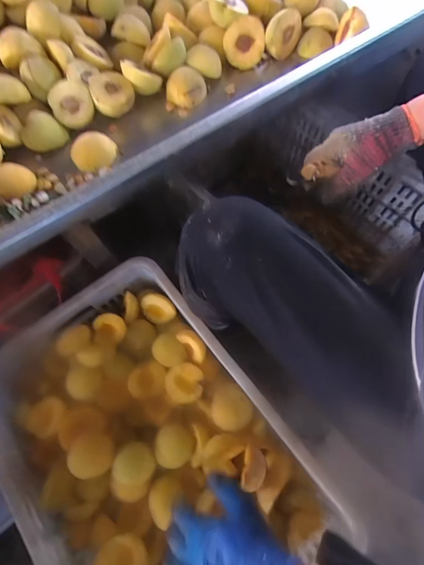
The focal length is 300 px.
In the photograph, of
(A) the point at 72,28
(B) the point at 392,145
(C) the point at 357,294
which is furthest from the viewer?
(A) the point at 72,28

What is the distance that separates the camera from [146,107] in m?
0.50

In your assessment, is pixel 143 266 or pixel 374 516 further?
pixel 374 516

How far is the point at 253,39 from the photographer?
0.49 metres

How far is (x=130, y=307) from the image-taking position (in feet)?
1.76

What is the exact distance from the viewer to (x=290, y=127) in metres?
0.72

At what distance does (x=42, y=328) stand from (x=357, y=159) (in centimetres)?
52.4

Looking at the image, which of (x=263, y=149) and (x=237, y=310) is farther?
(x=263, y=149)

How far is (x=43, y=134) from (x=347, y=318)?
0.47 meters

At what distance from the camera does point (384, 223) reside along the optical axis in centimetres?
72.3

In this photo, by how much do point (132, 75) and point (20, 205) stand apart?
0.25m

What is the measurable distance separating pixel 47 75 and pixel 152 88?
15.0 cm

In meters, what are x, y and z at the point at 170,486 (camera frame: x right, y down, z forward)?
(-0.062, 0.306, 0.443)

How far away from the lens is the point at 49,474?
44.4 centimetres

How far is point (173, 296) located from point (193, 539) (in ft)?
1.03

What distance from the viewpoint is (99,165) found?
17.31 inches

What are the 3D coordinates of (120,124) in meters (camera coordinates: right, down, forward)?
(-0.147, -0.253, 0.495)

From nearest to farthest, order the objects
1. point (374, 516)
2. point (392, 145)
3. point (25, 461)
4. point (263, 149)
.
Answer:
1. point (392, 145)
2. point (25, 461)
3. point (374, 516)
4. point (263, 149)

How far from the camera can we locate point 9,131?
43.5cm

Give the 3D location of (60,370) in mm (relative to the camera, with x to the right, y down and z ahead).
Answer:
(-260, 153, 515)

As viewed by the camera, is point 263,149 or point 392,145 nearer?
point 392,145

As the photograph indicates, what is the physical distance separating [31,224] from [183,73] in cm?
31.3

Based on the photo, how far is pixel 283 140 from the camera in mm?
760
